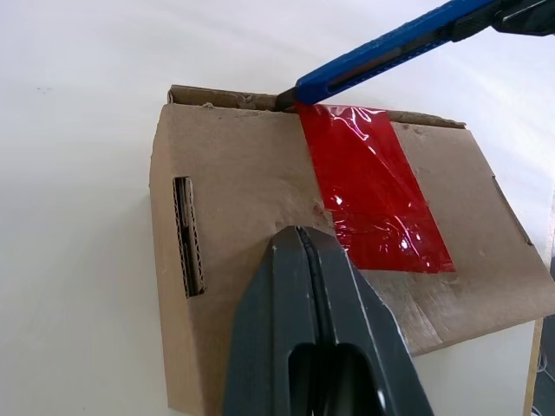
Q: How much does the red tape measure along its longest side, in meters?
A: The maximum extent of the red tape is roughly 0.067 m.
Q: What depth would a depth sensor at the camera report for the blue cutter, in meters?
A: The blue cutter has a depth from the camera of 0.098 m.
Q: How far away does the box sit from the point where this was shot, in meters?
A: The camera sees the box at a depth of 0.103 m.
